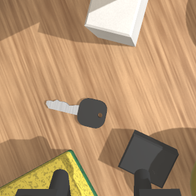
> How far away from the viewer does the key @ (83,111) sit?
225 mm
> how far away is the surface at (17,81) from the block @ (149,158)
128 mm
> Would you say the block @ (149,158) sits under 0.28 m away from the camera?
yes
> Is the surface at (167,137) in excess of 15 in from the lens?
no
